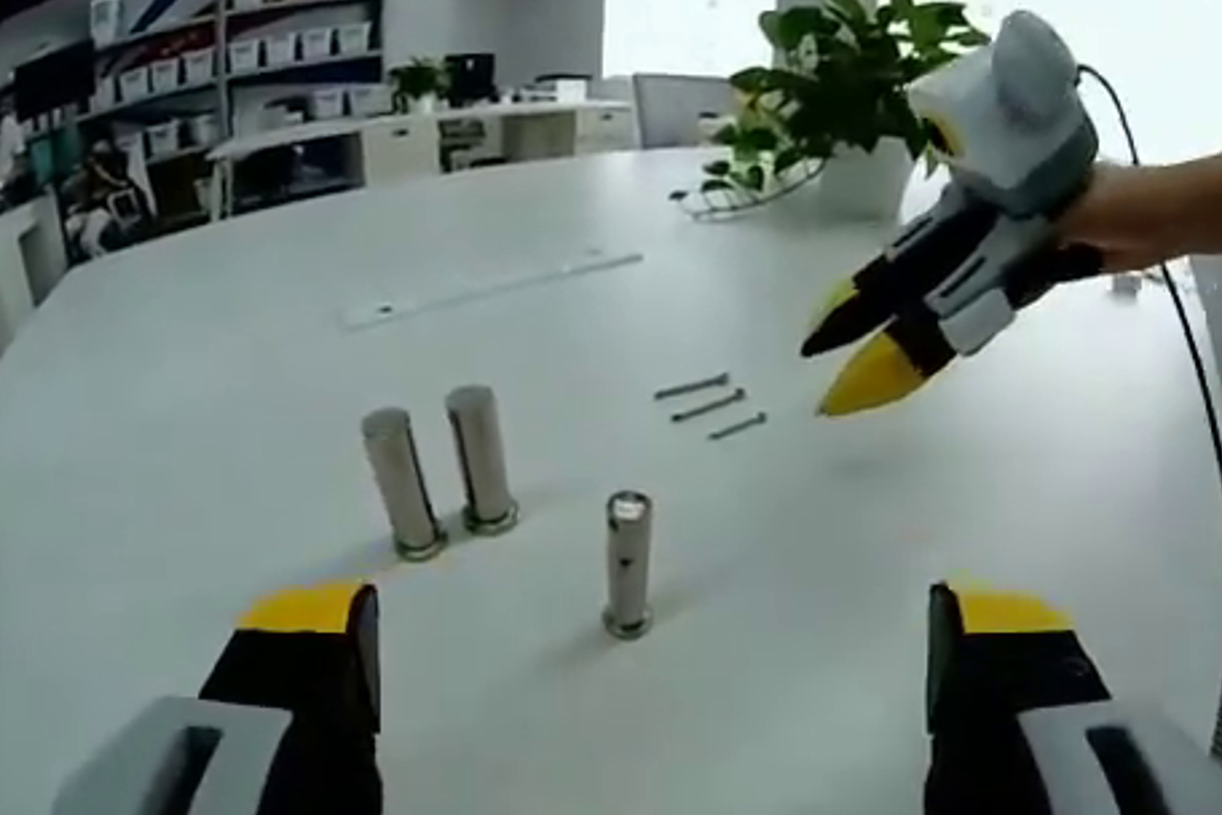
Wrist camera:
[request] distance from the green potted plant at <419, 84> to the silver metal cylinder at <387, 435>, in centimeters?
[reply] 339.1 cm
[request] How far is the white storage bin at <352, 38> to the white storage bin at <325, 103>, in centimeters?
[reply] 63.7 cm
